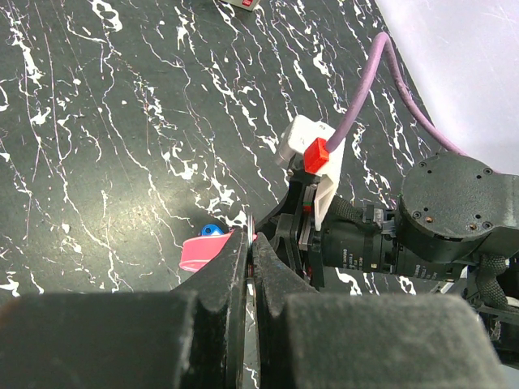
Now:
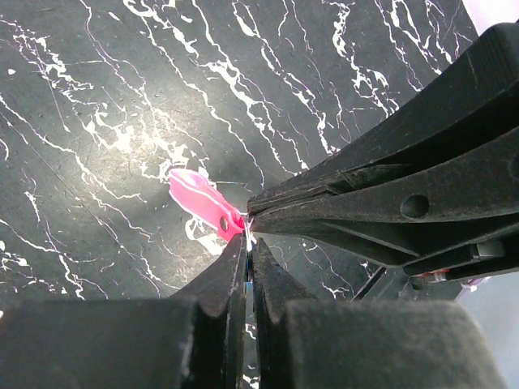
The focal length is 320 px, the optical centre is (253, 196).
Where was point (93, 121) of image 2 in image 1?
[170, 152]
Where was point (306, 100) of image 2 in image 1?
hidden
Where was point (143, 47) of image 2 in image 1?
[219, 112]
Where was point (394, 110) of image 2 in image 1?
[393, 207]
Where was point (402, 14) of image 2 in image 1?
[401, 142]
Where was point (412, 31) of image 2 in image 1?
[408, 154]
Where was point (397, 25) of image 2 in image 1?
[398, 148]
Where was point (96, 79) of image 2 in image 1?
[181, 123]
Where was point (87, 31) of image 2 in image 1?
[184, 91]
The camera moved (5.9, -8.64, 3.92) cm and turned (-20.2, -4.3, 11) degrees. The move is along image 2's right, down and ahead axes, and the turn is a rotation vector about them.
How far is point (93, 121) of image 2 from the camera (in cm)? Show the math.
Match in image 1: (170, 152)
Lens distortion: small
Without the rotation = (170, 152) rotated by (20.2, 4.3, -11) degrees = (169, 45)
Disparity in x = 169 - 93 = 76 px
Pixels from centre = 169 - 253 = -84 px
Depth = (focal length * move right - pixels from centre * move ahead) / disparity = (320 * 5.9 - (-84) * 3.92) / 76 = (1888 - (-329.28)) / 76 = 2217.28 / 76 = 29.2 cm
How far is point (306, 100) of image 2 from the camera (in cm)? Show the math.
Match in image 1: hidden, so can't triangulate
Depth by eye ~ 37.8 cm
